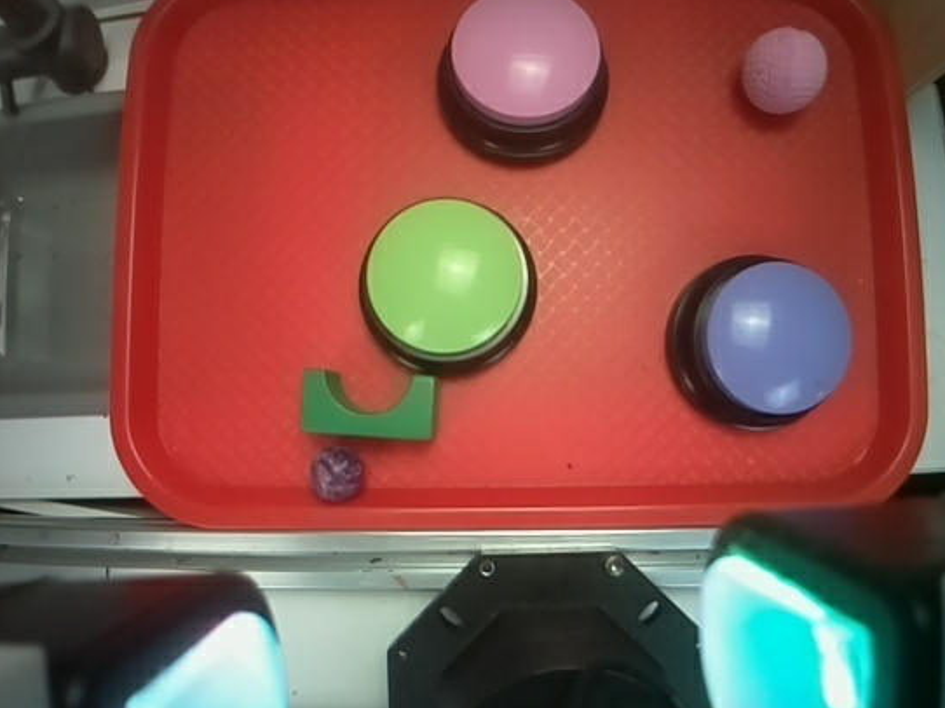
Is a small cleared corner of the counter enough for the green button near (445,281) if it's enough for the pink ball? No.
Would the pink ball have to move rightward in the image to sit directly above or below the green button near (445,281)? No.
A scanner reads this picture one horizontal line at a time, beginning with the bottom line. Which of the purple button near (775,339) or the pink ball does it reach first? The purple button.
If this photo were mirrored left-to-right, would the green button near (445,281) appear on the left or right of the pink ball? Right.
